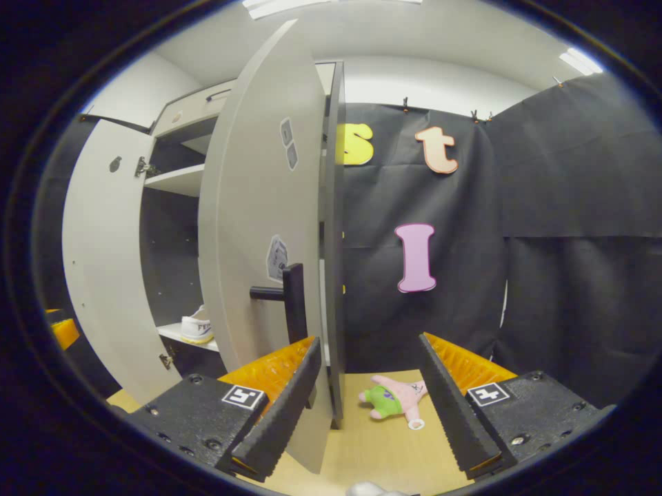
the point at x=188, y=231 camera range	0.644 m.
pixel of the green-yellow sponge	No green-yellow sponge visible.
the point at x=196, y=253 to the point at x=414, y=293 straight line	0.888 m.
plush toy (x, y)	x=397, y=401
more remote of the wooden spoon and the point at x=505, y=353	Not in this picture.
